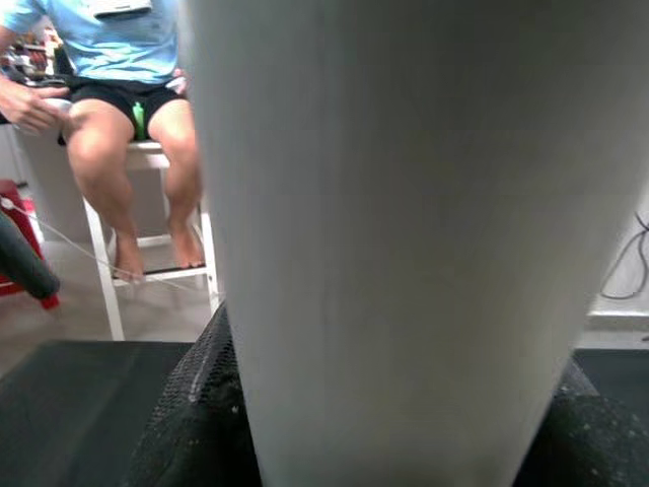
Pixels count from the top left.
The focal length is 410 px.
The distance from the camera to the spot at (419, 144) is 0.042m.
Taking depth into account, the spot at (76, 156) and the spot at (419, 144) are 1.292m apart.
From the camera's viewpoint, the farther of the spot at (76, 156) and the spot at (490, 67) is the spot at (76, 156).
distance from the spot at (279, 226) to the spot at (234, 31) is roughly 0.021m
The spot at (234, 31) is at a depth of 0.041m.
The distance between the lens and the spot at (268, 444) is 0.061m.
